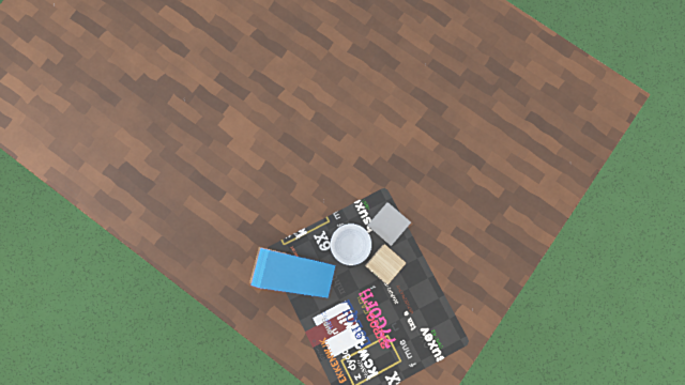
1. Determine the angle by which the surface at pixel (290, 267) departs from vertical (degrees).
39°.
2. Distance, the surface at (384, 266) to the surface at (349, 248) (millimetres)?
90 mm.
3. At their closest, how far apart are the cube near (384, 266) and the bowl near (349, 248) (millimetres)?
9 mm.
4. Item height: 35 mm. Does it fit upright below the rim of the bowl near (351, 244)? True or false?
False.
